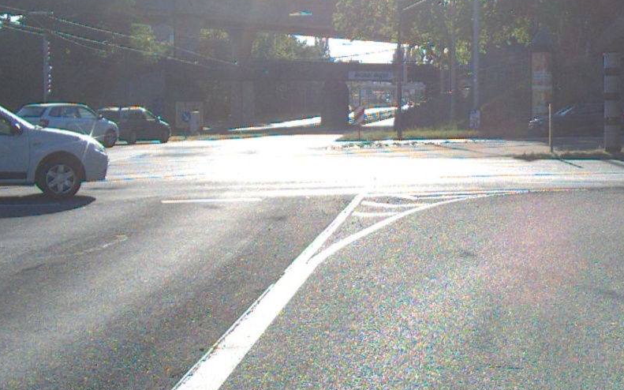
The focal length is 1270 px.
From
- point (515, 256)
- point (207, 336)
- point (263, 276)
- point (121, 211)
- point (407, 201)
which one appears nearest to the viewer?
point (207, 336)

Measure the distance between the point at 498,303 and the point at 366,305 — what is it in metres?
1.00

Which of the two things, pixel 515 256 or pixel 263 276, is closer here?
pixel 263 276

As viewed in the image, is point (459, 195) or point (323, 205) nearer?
point (323, 205)

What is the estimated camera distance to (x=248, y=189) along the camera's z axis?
21.8 meters

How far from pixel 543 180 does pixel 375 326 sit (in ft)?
49.4

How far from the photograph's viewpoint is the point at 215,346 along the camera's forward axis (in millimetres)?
8191

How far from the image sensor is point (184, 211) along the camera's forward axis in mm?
18108

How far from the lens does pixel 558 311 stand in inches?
362

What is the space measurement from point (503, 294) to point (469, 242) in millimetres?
3767

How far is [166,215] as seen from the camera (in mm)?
17458

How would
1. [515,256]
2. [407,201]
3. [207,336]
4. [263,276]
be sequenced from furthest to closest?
[407,201], [515,256], [263,276], [207,336]

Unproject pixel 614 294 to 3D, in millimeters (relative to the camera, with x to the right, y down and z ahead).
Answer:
(2421, 772, 10081)

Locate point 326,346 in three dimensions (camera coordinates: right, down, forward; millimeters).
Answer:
(101, 897, 8099)

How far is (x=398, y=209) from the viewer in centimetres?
1782

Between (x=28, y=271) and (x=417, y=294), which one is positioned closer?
(x=417, y=294)

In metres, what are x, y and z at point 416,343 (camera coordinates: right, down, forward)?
(0.66, 0.89, 8.07)

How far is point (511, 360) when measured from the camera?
7.59 meters

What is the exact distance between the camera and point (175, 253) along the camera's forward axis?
1315 cm

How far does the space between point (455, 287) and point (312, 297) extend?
3.95 ft

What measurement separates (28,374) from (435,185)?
49.9 feet

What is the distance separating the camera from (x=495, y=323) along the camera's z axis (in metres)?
8.86

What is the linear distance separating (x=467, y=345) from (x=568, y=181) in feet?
51.2
